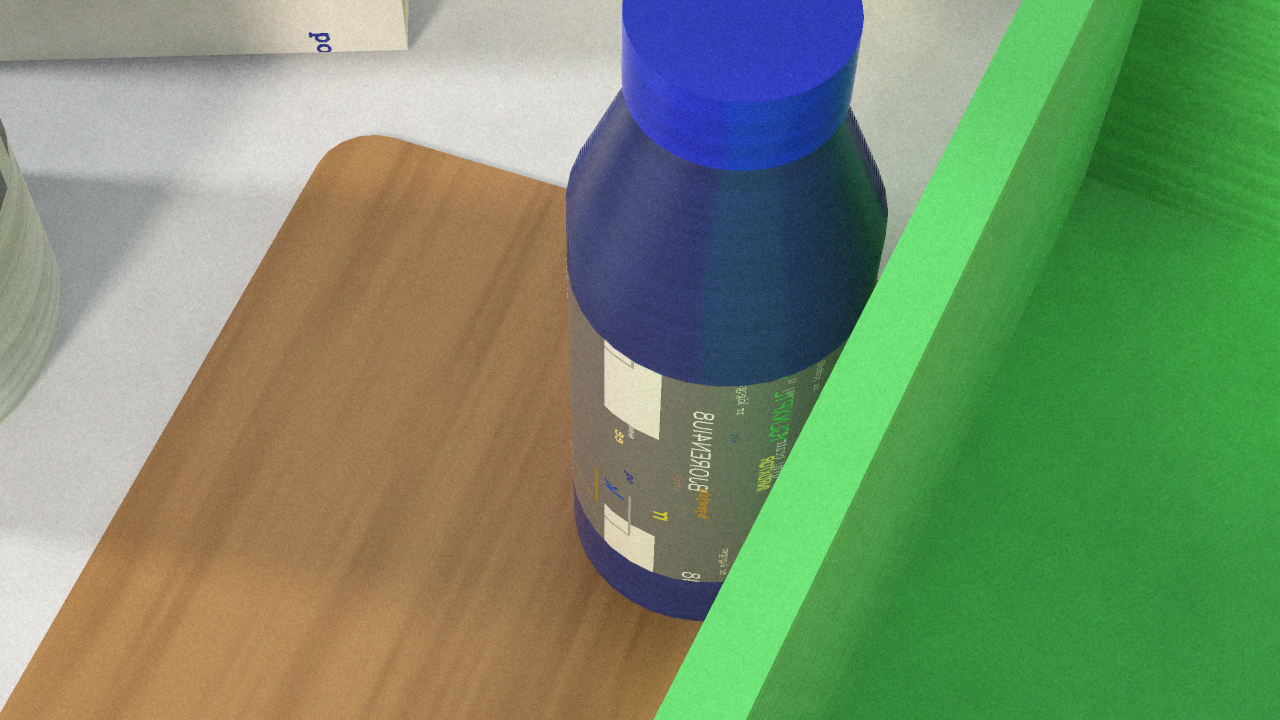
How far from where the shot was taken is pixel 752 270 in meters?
0.254

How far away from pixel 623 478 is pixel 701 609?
0.039 meters

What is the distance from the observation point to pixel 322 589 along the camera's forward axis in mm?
336

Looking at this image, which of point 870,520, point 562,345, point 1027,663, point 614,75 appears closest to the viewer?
point 870,520

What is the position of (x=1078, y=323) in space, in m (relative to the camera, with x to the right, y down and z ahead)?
(0.083, -0.007, 0.366)

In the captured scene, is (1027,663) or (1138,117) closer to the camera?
(1027,663)

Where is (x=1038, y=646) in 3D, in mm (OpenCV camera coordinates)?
(68, 49, 329)

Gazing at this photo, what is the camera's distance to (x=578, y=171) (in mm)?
269

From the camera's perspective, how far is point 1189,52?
348 mm

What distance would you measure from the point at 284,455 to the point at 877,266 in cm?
12.9

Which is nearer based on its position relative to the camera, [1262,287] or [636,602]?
[636,602]

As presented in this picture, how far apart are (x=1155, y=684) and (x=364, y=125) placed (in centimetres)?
18.9

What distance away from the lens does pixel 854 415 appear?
216 millimetres

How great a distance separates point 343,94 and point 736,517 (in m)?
0.146

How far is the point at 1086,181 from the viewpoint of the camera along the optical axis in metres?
0.384

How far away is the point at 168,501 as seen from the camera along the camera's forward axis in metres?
0.345

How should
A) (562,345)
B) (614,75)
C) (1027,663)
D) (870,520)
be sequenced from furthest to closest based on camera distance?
(614,75) > (562,345) > (1027,663) > (870,520)

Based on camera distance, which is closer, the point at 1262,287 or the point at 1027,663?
the point at 1027,663

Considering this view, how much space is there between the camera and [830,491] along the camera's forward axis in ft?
0.692

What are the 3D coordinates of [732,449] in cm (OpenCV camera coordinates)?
(1.4, 1.3, 28.5)

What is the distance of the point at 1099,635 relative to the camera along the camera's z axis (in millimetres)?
331

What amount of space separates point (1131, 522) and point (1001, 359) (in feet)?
0.129
